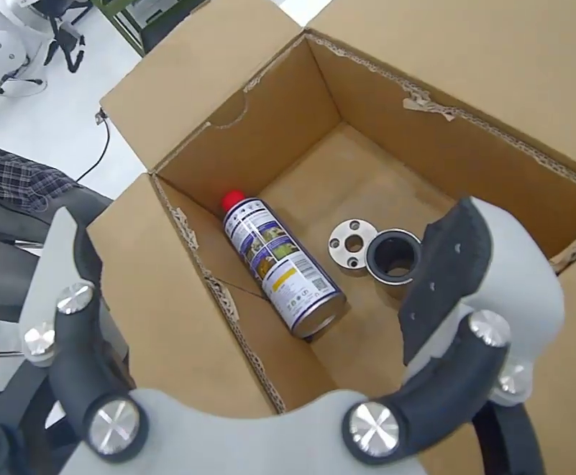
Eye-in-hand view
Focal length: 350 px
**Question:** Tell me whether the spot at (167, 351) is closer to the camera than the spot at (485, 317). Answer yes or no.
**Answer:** no

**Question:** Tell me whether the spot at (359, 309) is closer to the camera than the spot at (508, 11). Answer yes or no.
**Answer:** no

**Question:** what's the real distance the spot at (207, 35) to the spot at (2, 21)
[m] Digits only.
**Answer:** 0.262

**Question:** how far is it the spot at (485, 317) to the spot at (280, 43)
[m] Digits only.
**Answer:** 0.345

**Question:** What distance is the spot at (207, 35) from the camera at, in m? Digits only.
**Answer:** 0.360

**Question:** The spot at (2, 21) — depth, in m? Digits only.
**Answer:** 0.351

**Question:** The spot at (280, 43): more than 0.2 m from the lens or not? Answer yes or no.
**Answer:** yes

